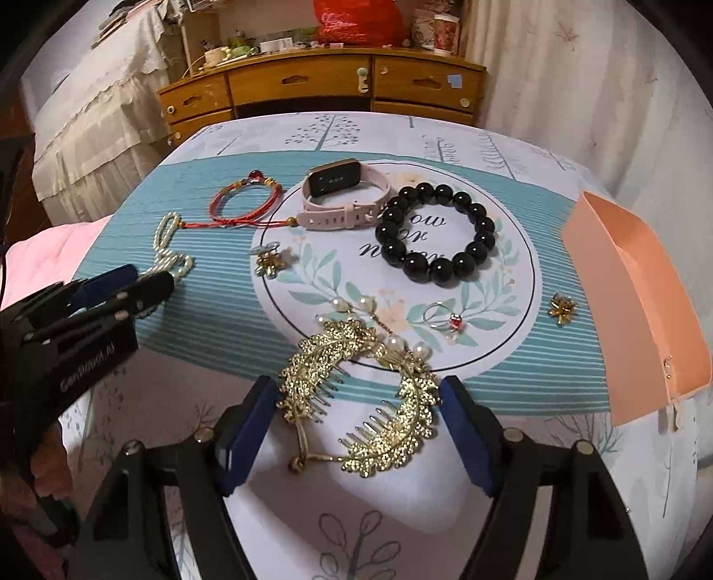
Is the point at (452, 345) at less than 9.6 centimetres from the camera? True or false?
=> False.
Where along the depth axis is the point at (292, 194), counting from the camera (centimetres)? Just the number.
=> 20.1
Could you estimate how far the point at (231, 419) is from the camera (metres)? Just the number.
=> 0.081
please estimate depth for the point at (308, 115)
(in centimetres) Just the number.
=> 31.0
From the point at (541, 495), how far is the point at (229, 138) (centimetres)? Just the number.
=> 45.5
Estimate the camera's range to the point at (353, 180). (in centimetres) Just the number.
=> 19.8
